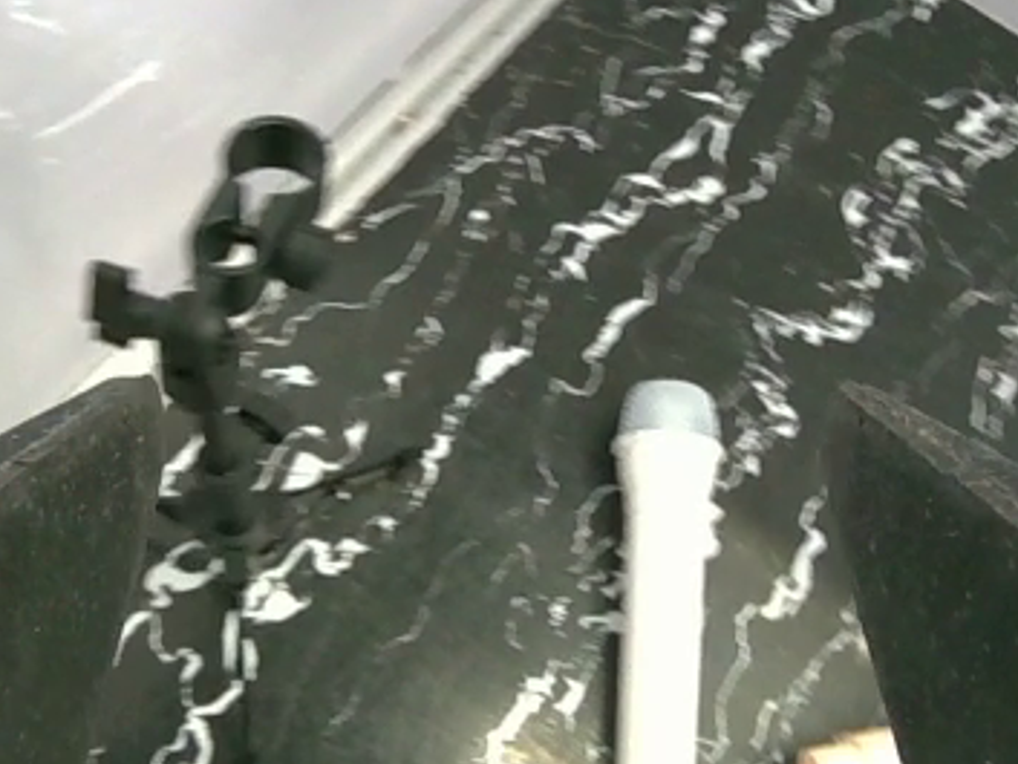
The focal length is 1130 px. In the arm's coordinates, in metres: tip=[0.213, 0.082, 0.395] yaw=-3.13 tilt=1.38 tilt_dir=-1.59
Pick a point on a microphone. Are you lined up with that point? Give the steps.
Microphone: pixel (664, 445)
Going straight down, the gripper lands at: (355, 741)
Offset right in the image ≈ 0.129 m
Offset up in the image ≈ 0.124 m
Image right, in the arm's axes = (cos(yaw), sin(yaw)) = (cos(-3.13), sin(-3.13)) = (-1.000, -0.012)
Image up, in the arm's axes = (-sin(yaw), cos(yaw)) = (0.012, -1.000)
Move = offset right × image right + offset up × image up = 0.129 × (-1.000, -0.012) + 0.124 × (0.012, -1.000) = (-0.128, -0.126) m
Target = tip + move = (0.213, 0.082) + (-0.128, -0.126) = (0.085, -0.044) m
Length of the move = √((-0.128)² + (-0.126)²) = 0.180 m
Lined up (within 0.02 m)? 0.180 ≥ 0.02, so no
